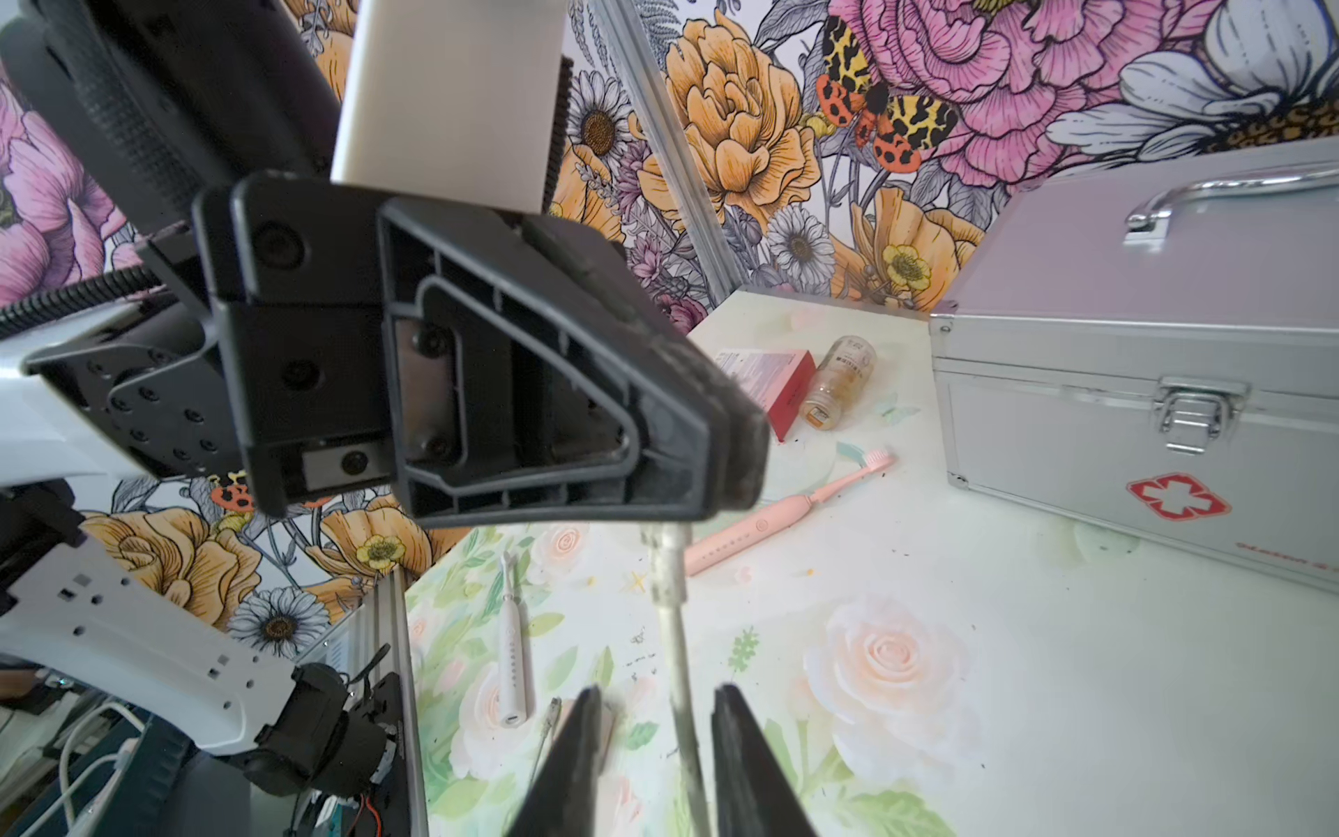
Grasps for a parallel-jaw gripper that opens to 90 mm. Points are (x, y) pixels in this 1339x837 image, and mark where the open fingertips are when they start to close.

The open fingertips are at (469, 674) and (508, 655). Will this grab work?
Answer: No

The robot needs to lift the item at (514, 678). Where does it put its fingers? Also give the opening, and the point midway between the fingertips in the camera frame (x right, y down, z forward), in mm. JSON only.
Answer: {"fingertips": [[495, 672], [536, 651]], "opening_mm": 52, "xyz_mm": [-148, 220, 492]}

